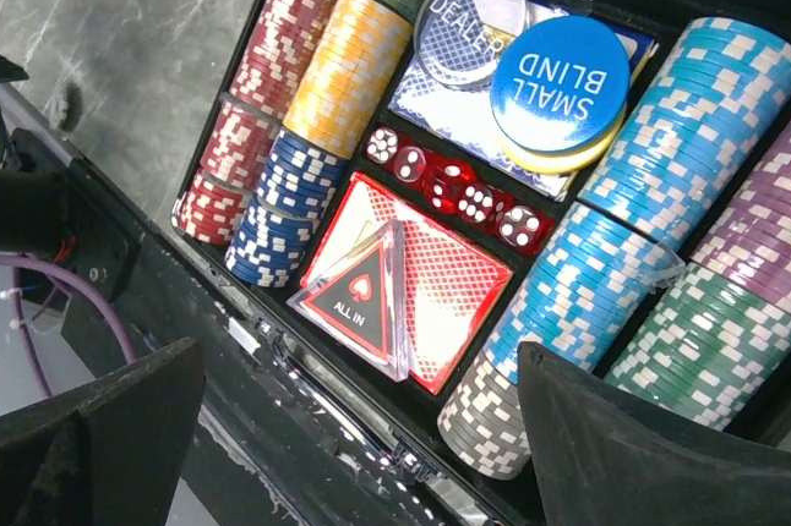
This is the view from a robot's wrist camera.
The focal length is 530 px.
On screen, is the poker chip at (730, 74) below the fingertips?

No.

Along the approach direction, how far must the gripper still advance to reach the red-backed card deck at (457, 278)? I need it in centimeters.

About 6.8 cm.

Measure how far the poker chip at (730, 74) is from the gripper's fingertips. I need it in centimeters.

About 14.1 cm.

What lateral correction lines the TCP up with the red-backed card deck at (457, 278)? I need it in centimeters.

Right 3.9 cm.

